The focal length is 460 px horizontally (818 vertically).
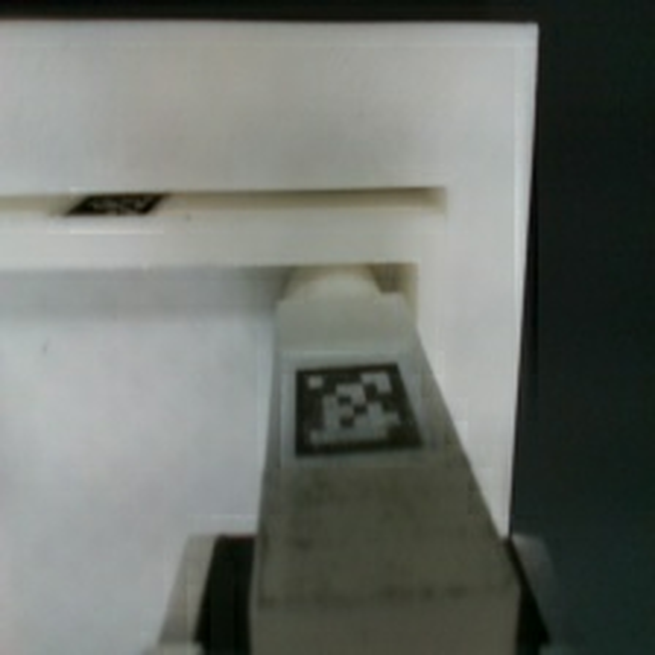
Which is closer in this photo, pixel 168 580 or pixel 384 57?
pixel 384 57

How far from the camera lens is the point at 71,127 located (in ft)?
0.331

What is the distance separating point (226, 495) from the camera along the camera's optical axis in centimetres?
14.7

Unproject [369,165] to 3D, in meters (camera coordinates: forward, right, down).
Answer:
(0.106, 0.009, -0.020)

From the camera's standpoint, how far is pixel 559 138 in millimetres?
136

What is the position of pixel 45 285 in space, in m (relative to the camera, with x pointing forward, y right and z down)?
(0.131, -0.081, -0.006)

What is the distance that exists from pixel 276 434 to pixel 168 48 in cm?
5.7

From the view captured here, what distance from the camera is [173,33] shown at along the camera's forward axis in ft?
0.324

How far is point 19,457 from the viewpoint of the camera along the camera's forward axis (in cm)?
14.0

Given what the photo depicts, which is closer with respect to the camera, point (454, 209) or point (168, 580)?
point (454, 209)

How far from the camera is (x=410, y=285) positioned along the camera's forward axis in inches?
4.50

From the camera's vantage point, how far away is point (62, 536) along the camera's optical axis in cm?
14.5

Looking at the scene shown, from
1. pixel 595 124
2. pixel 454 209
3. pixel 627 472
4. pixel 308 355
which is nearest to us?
pixel 308 355

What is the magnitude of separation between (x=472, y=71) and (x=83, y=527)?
0.444ft

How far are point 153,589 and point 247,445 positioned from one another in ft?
0.138

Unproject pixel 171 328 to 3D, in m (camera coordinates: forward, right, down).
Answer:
(0.136, -0.048, 0.001)

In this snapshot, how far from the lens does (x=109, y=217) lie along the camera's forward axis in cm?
10.6

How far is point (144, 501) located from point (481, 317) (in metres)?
0.105

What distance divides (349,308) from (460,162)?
1.33 inches

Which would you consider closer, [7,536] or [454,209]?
[454,209]

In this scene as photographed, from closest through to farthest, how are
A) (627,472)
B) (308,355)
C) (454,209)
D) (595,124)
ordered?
(308,355) < (454,209) < (595,124) < (627,472)

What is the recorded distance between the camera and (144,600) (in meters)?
0.151

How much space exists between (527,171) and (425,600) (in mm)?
76
